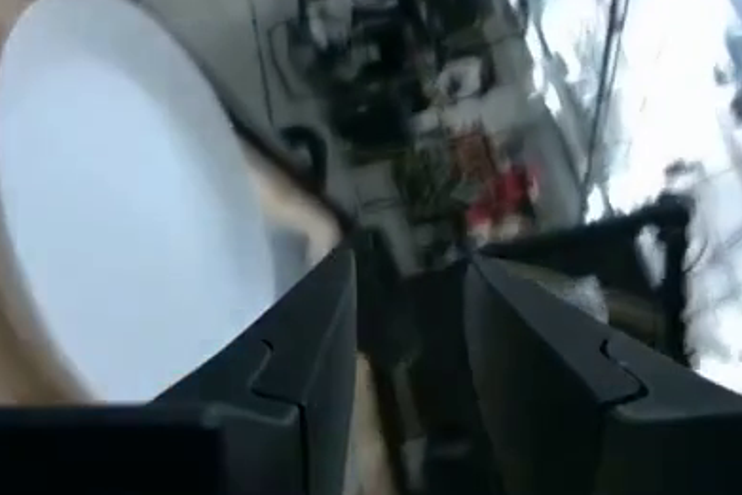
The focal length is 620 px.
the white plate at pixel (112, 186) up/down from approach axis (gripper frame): down 73 mm
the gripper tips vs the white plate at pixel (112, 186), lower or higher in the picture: lower
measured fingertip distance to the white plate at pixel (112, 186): 284 mm
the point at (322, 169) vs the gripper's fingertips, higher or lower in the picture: higher
